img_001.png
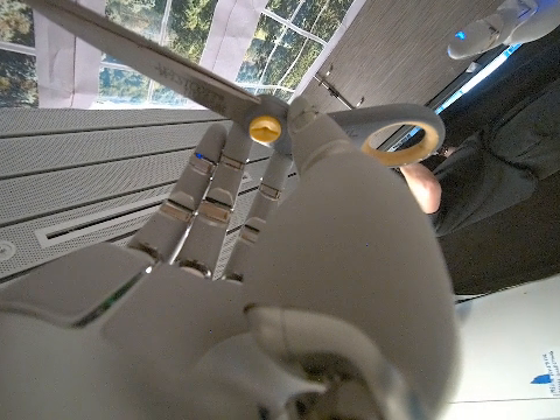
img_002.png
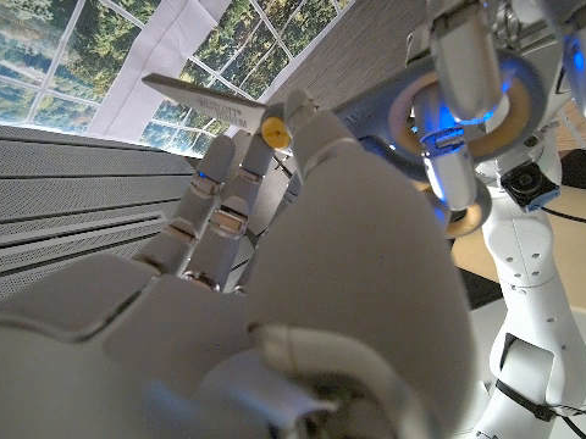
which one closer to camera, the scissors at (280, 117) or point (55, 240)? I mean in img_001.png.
The scissors at (280, 117) is the nearer one.

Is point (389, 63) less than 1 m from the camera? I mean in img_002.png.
Nope

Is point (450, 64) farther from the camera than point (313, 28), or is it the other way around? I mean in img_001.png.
Point (450, 64), by depth.

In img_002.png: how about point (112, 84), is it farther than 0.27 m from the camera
Yep

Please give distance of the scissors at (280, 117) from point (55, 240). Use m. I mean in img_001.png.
About 1.32 m.

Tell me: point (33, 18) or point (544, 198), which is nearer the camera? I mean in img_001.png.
I'd say point (33, 18).

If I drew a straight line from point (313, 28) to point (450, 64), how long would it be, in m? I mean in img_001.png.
Straight line: 1.15 m.

